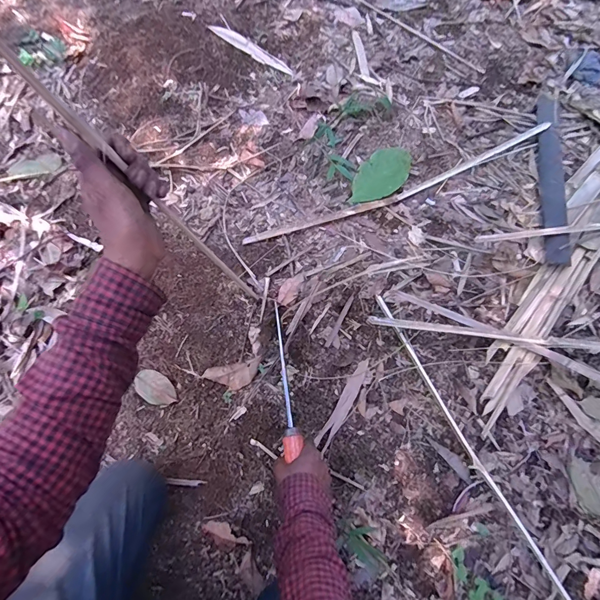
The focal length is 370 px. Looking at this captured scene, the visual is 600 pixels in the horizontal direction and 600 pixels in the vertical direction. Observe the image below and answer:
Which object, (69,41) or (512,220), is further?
(69,41)

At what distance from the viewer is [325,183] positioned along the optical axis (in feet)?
2.740

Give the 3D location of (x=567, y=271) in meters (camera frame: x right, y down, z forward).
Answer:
(0.526, -0.055, 0.731)

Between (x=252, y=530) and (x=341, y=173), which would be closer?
(x=252, y=530)

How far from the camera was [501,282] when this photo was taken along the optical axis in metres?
0.736

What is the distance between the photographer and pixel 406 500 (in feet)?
1.997

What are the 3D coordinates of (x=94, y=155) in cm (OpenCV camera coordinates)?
(-17.3, -12.2, 31.4)

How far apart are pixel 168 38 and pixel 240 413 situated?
970mm

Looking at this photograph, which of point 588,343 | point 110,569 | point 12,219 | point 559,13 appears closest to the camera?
point 110,569

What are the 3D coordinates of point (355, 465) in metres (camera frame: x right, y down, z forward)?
(0.094, 0.278, 0.628)

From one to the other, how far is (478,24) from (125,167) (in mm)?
1128

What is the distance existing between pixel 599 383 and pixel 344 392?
462 millimetres

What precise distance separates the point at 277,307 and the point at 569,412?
561mm

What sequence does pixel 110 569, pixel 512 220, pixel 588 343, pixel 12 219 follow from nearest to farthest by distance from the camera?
1. pixel 110 569
2. pixel 588 343
3. pixel 512 220
4. pixel 12 219

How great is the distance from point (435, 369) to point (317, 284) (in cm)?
27.7

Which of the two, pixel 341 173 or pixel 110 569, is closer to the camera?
pixel 110 569

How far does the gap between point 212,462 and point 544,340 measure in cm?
63.0

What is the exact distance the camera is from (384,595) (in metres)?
0.565

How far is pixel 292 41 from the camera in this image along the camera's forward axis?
3.290 ft

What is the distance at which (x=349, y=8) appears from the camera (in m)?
1.043

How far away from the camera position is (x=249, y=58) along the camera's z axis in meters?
0.968

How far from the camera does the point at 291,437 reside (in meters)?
0.570

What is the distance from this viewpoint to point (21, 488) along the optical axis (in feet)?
0.923
